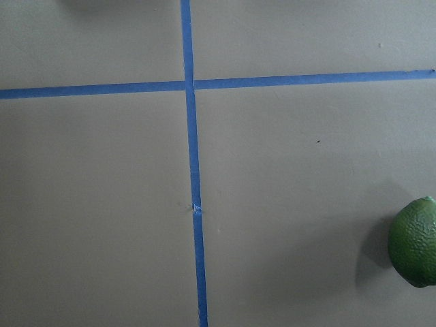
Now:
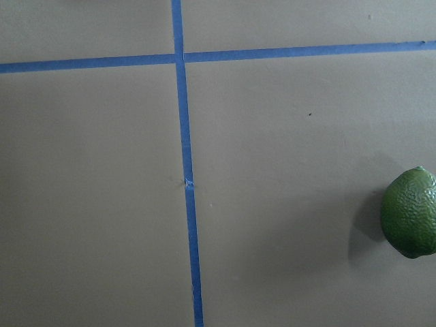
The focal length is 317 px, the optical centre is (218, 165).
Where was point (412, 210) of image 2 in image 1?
[421, 242]
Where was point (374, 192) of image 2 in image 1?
[382, 219]
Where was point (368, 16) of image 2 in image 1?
[378, 44]
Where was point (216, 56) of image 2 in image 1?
[226, 83]
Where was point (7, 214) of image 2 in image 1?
[17, 237]
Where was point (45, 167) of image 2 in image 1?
[55, 191]
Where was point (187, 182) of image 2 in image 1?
[195, 207]
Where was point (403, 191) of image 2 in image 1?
[412, 222]
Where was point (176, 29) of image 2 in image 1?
[187, 56]
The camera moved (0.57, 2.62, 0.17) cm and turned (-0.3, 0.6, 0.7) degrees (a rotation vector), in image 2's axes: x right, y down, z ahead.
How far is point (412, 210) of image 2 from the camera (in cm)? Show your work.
Match in image 1: (421, 242)
Lens distortion: small
With the camera's turn undone = (421, 242) rotated by (0.3, -0.6, -0.7) degrees = (417, 237)
Disparity in y = 237 - 210 = 27 px
Pixels from centre = 237 - 165 = 72 px
Depth = (focal length × move down - pixels from centre × move ahead) / disparity = (317 × 2.62 - 72 × 0.17) / 27 = (830.54 - 12.24) / 27 = 818.3 / 27 = 30.3 cm
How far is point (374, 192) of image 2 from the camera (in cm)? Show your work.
Match in image 1: (382, 219)
Lens distortion: small
With the camera's turn undone = (382, 219) rotated by (0.3, -0.6, -0.7) degrees = (378, 215)
Disparity in y = 215 - 192 = 23 px
Pixels from centre = 215 - 165 = 50 px
Depth = (focal length × move down - pixels from centre × move ahead) / disparity = (317 × 2.62 - 50 × 0.17) / 23 = (830.54 - 8.5) / 23 = 822.04 / 23 = 35.7 cm
